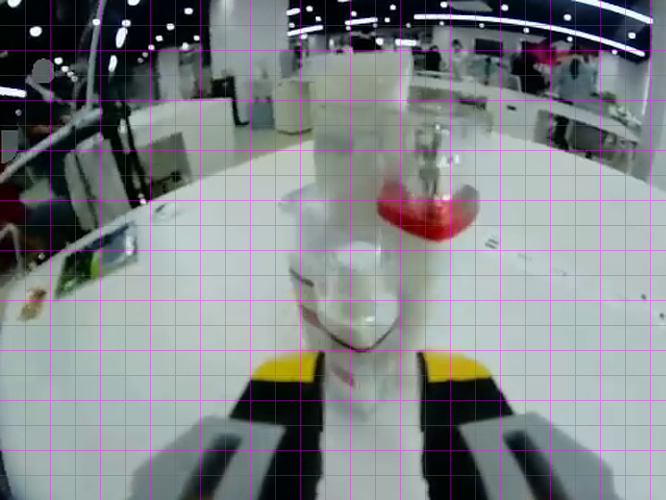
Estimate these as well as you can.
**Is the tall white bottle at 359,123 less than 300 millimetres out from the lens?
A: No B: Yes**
B

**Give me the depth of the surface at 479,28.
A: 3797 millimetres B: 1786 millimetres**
A

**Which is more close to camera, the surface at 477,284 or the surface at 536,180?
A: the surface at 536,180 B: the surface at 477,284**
B

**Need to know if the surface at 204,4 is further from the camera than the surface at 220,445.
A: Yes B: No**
A

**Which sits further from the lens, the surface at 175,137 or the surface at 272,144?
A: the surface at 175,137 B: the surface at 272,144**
B

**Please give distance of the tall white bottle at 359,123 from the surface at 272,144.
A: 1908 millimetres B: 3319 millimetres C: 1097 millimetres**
B

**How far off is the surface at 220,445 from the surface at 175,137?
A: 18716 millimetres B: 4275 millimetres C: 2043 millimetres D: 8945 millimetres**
C

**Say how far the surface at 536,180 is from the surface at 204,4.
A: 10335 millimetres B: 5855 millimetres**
B

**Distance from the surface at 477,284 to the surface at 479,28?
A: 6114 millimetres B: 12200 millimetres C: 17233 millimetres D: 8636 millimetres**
A

